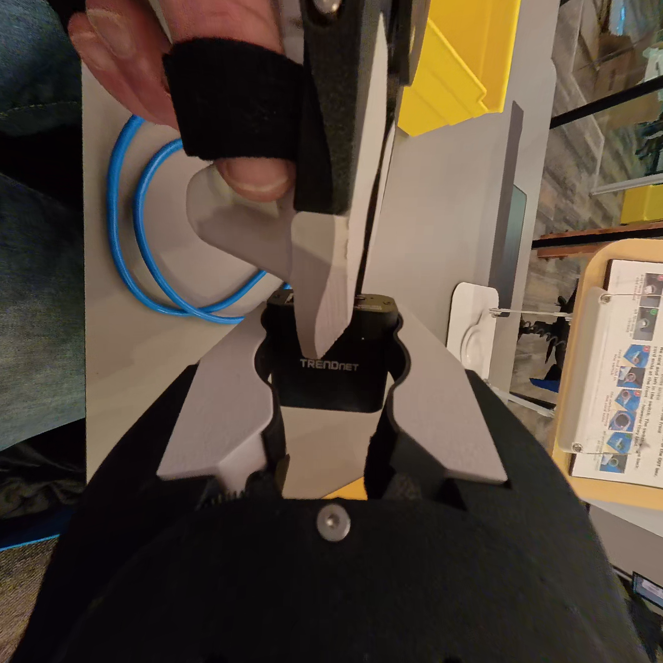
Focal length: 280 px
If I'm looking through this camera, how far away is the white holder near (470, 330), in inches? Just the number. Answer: 19
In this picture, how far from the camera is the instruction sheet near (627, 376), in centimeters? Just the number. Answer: 35
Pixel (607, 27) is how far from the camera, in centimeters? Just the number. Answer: 261
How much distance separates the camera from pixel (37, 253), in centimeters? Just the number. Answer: 21
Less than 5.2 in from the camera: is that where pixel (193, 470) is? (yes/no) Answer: yes
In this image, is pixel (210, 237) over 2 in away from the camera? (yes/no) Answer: yes
